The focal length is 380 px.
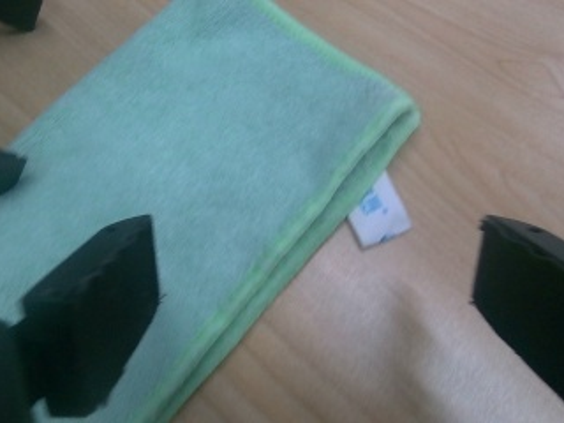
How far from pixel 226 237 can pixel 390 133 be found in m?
0.075

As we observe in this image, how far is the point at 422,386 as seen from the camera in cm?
12.2

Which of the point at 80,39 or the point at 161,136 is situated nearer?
the point at 161,136

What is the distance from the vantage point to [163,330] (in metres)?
0.127

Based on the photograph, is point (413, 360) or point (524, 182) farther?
point (524, 182)

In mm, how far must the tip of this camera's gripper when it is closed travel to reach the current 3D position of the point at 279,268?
27

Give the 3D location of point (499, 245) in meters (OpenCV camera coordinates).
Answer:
(0.048, 0.008, 0.084)

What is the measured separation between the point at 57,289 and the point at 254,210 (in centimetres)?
8.2

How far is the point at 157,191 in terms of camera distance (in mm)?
143

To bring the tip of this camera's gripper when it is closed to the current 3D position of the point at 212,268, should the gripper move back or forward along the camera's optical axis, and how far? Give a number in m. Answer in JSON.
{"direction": "forward", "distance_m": 0.019}

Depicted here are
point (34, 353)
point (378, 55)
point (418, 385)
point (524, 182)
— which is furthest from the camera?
point (378, 55)

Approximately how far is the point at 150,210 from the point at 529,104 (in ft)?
0.528

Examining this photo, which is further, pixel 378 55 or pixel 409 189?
pixel 378 55

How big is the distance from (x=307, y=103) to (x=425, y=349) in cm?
10.1

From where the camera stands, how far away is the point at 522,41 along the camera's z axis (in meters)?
0.175

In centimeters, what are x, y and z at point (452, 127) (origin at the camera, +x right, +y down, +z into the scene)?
(7.0, -3.5, 15.8)

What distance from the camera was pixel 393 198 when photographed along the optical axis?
0.472ft

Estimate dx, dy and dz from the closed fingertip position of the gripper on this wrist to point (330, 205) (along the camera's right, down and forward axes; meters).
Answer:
(0.009, -0.009, 0.029)

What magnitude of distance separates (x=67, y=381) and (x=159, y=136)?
108 mm

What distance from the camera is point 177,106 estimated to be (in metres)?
0.158

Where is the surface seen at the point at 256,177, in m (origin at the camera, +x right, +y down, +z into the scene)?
(-0.010, -0.013, 0.144)

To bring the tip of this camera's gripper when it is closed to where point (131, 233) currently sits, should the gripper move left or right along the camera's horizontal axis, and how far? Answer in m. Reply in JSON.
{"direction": "left", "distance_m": 0.041}

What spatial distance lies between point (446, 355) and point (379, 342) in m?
0.022

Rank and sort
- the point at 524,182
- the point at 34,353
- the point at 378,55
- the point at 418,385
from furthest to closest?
the point at 378,55, the point at 524,182, the point at 418,385, the point at 34,353

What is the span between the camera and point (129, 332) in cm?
7.7

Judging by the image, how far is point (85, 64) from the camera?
17.9 cm

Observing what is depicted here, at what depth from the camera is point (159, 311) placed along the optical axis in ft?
0.421
